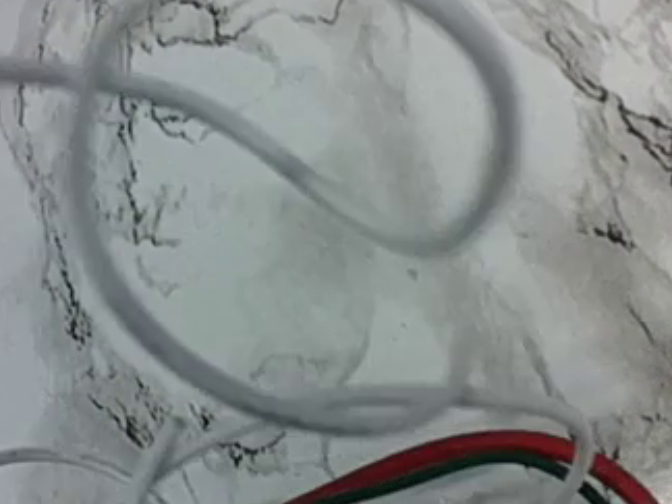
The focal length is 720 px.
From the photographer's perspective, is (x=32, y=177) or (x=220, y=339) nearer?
(x=220, y=339)

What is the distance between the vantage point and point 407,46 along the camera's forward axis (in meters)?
0.156

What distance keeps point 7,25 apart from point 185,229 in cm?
11.8

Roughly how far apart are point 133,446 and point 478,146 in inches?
3.74

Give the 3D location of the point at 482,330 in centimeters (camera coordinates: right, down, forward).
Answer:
(2.7, 1.4, 12.9)

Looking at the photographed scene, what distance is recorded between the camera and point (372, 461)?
12.7 centimetres

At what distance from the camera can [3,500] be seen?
0.151 m

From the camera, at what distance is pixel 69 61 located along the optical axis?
19.5 centimetres

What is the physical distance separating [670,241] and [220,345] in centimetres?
9.1

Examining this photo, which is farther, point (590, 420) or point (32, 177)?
point (32, 177)

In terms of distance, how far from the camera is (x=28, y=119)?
0.631ft

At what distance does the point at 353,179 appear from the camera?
0.487 ft

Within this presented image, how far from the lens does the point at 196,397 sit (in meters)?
0.143

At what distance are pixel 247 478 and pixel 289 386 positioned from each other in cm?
2.0

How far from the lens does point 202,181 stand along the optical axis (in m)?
0.162

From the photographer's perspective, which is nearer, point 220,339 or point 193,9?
point 220,339

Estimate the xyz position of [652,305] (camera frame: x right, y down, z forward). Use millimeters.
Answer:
(57, 9, 119)

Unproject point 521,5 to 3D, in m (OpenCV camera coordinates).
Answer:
(0.041, -0.055, 0.150)

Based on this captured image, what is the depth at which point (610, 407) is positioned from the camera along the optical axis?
4.57 inches

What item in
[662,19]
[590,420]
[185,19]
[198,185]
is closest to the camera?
[590,420]

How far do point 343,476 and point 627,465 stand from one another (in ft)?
0.168

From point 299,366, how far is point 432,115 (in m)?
0.058

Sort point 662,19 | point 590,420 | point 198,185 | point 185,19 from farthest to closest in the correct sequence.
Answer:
point 185,19 → point 198,185 → point 662,19 → point 590,420
